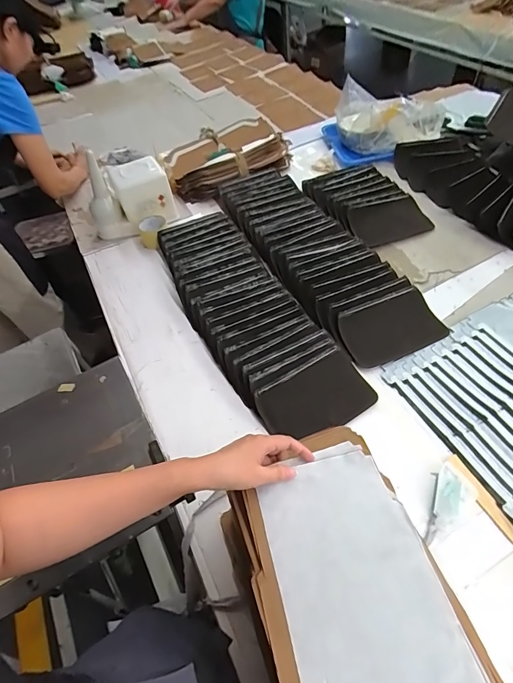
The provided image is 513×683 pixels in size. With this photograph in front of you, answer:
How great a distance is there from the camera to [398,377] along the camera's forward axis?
78.2cm

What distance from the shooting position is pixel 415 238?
1013 millimetres

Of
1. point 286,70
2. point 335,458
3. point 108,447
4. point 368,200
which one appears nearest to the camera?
point 335,458

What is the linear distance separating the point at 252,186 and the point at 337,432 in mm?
889

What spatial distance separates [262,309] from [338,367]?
8.81 inches

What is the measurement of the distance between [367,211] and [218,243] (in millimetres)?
419

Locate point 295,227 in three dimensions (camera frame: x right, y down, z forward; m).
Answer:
(0.105, -0.312, 1.041)

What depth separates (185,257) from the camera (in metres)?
1.001

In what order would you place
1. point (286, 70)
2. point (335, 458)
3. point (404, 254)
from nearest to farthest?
point (335, 458) → point (404, 254) → point (286, 70)

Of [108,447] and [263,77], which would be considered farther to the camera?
[263,77]

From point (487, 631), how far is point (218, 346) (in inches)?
25.07

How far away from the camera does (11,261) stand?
3.809ft

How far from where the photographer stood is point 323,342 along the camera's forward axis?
2.685ft

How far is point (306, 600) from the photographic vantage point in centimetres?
42.4

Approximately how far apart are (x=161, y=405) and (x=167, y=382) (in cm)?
5.4

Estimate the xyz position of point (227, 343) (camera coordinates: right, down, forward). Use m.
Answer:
(-0.062, 0.004, 0.831)

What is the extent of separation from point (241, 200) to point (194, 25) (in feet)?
5.627

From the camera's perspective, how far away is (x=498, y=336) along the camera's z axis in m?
0.804

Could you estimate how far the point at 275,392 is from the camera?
0.766 meters

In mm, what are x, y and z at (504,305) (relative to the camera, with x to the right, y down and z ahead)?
(557, -81, 858)

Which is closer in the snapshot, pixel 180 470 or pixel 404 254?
pixel 180 470

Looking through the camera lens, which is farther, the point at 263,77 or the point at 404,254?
the point at 263,77

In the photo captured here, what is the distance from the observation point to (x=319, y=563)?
445mm
